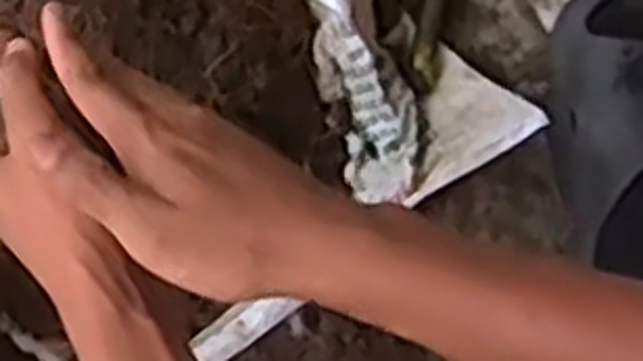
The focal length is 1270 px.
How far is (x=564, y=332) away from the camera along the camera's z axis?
48.6 centimetres

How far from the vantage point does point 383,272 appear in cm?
49.4

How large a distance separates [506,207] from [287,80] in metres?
0.165

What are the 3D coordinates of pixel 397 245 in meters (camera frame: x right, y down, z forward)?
(0.029, 0.025, 0.497)

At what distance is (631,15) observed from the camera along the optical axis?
845mm

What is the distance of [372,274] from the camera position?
0.494 metres

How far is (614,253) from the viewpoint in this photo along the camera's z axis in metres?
0.800

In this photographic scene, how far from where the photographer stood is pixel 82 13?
0.787m

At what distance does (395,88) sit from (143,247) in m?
0.378

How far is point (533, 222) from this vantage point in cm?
84.9

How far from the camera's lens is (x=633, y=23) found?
84.1 centimetres

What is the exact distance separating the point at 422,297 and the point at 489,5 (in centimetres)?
42.5

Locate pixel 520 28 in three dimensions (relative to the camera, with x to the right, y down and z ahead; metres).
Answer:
(0.135, -0.104, 0.882)

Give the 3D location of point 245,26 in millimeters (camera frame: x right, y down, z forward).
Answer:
(-49, -99, 812)

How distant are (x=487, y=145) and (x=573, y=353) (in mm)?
331

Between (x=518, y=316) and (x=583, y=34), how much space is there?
0.407m

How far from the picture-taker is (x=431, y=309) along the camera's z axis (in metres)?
0.494
